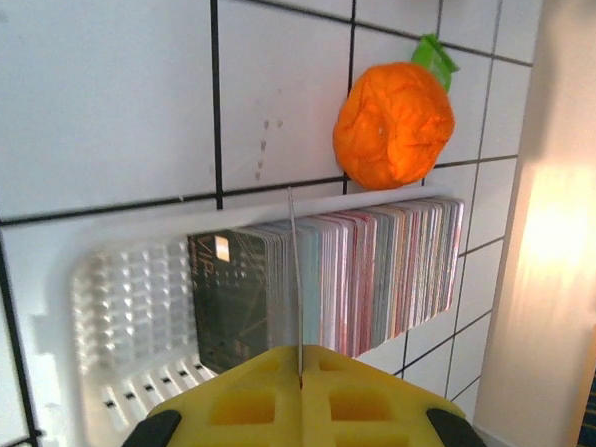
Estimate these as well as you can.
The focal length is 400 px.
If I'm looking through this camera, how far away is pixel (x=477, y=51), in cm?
35.6cm
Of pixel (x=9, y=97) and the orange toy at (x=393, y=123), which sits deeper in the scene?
the orange toy at (x=393, y=123)
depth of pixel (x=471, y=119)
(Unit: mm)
374mm
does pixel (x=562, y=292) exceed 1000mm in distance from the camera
no
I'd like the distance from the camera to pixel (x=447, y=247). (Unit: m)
0.276m
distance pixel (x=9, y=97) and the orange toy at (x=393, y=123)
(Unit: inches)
7.0in
